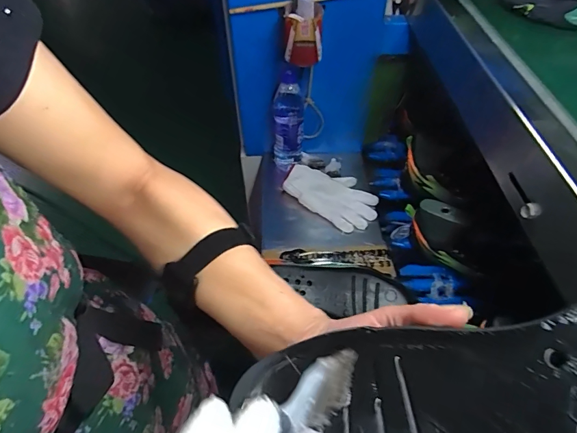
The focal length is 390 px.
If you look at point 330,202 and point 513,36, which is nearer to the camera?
point 513,36

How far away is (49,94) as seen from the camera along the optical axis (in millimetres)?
251

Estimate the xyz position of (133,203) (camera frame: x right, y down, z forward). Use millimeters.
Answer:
(-130, -11, 343)

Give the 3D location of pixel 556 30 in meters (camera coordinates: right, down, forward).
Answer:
(0.383, -0.266, 0.531)

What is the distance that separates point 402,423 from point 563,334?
0.10 m

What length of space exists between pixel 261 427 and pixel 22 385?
4.80 inches

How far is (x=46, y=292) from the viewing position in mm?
230

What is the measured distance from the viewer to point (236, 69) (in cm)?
80.2

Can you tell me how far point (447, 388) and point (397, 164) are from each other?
801 millimetres

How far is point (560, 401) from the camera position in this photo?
0.559 ft

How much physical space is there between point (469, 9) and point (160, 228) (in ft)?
1.72

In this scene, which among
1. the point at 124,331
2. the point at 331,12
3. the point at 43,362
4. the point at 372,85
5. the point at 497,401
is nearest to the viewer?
the point at 497,401

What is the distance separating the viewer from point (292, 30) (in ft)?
2.14

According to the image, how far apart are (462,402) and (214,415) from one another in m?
0.12

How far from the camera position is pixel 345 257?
28.61 inches

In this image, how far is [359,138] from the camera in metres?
0.94

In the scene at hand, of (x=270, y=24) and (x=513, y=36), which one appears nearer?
(x=513, y=36)

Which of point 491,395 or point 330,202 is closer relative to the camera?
point 491,395

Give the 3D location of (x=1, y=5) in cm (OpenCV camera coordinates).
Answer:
(-15.1, -11.2, 22.0)

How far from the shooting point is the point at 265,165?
0.93m

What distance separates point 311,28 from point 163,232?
18.52 inches

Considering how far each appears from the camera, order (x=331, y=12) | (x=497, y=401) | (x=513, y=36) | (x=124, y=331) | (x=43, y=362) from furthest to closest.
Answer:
(x=331, y=12) > (x=513, y=36) > (x=124, y=331) > (x=43, y=362) > (x=497, y=401)

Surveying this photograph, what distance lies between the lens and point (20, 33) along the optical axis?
0.751ft
